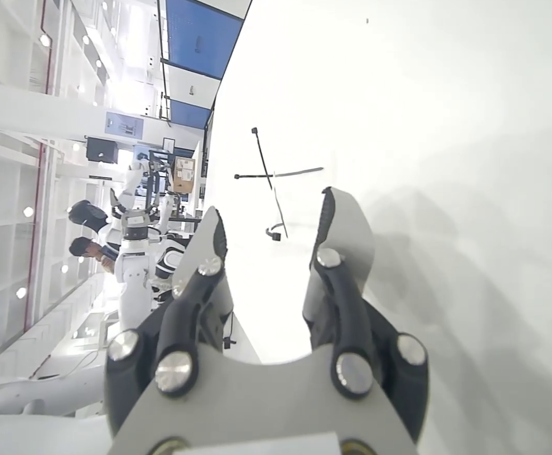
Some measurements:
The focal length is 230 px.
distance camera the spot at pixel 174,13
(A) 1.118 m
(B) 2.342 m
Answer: B
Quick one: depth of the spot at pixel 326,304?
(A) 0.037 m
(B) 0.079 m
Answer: B
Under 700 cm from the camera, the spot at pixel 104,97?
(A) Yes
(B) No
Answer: A
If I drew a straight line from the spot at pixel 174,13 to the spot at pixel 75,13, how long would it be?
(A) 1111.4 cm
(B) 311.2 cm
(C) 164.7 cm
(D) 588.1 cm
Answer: B
